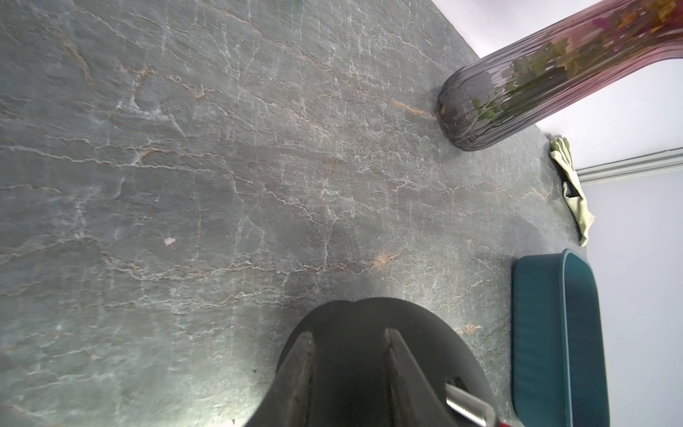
<question>Is the blue tray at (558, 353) rightward of where the gripper currently is?</question>
<answer>Yes.</answer>
<question>Along the approach vector, what's the offset from the TCP to the blue tray (inches)?</question>
<answer>4.9 inches.</answer>
